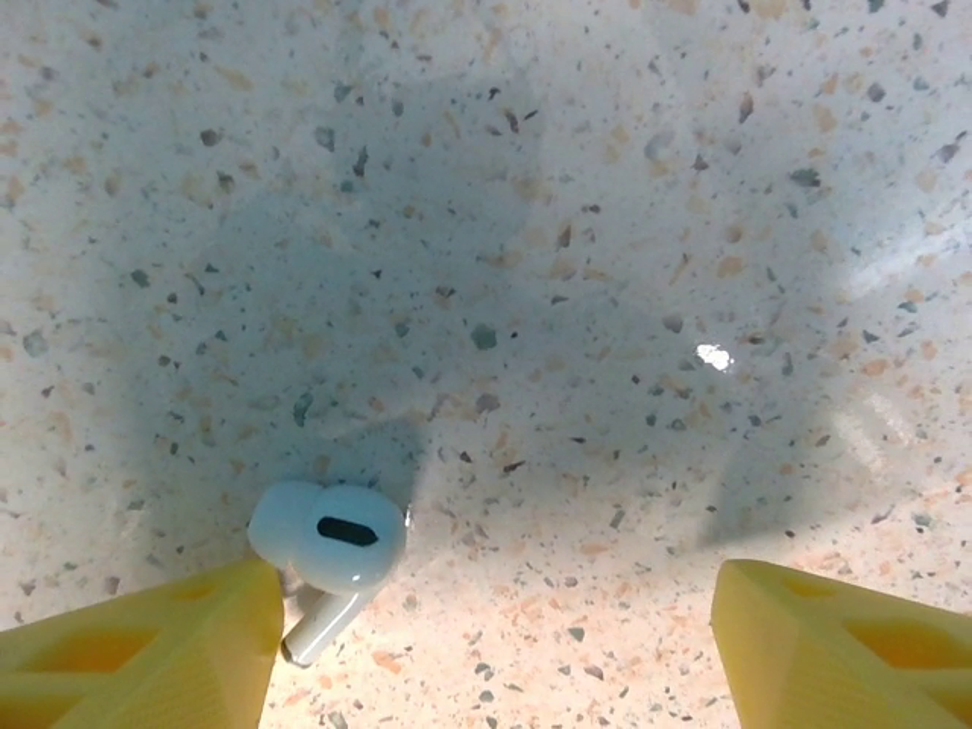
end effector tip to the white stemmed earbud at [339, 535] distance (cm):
2.8
